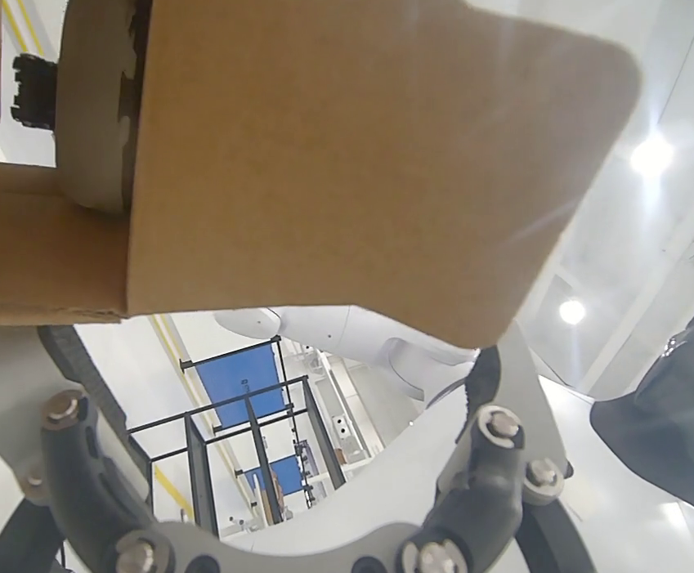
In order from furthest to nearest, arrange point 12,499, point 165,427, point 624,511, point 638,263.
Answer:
point 638,263 > point 165,427 > point 624,511 > point 12,499

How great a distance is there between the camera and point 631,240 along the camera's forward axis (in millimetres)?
3971

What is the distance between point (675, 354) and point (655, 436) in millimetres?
93

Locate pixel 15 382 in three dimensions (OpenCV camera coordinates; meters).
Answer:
(-0.072, 0.021, 0.074)

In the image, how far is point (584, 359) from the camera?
4454 millimetres

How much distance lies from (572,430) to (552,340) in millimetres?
4672

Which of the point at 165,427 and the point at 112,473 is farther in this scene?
the point at 165,427

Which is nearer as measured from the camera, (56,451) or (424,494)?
(56,451)

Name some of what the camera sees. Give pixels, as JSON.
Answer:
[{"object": "carton", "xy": [296, 130]}]

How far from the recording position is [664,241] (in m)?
3.879

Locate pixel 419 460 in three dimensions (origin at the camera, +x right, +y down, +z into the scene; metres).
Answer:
(0.078, 0.186, 0.423)

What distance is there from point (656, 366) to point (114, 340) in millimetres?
2606

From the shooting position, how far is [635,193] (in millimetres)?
3844

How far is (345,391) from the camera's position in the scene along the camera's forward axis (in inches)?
215.45

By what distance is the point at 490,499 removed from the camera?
6.9 cm

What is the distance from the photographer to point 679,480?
39.8cm

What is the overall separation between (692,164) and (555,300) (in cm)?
163.3

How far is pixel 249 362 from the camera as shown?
13.264ft
